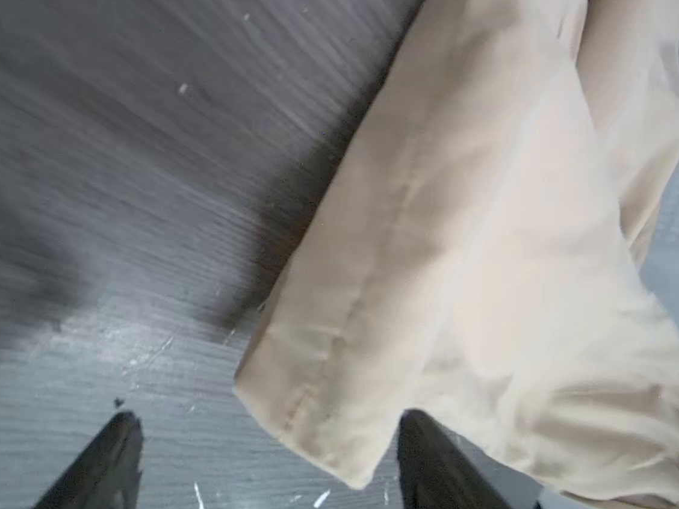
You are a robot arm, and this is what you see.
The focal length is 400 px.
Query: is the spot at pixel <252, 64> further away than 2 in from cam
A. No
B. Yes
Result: B.
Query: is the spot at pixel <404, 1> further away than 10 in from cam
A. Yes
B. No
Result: B.
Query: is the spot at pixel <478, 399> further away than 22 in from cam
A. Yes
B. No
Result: B.
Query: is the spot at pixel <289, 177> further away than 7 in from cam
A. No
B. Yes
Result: A.
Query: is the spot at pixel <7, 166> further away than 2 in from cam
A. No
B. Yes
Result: B.
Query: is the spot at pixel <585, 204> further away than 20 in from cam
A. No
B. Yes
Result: A.
